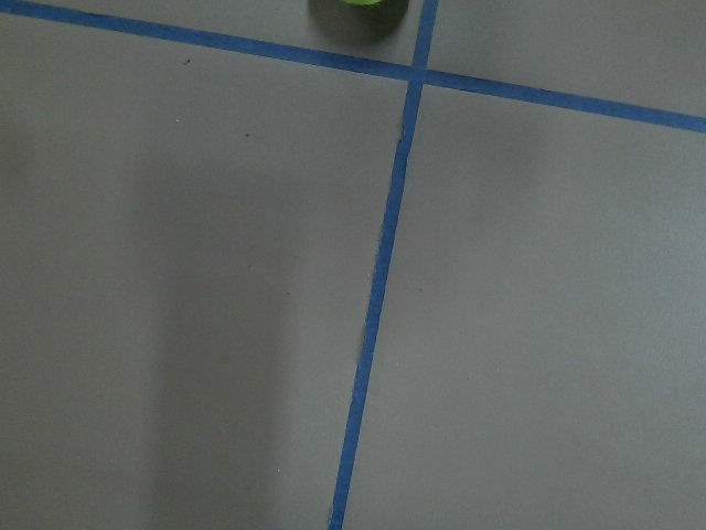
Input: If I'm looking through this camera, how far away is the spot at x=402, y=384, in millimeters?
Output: Its depth is about 367 mm.
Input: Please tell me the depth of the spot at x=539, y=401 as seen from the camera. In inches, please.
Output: Close to 14.4 in.
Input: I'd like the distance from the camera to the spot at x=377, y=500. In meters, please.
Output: 0.372 m from the camera.
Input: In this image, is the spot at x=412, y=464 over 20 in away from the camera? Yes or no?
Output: No
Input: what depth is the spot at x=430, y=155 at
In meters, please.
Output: Depth: 0.356 m.
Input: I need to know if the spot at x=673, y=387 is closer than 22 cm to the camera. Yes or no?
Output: No
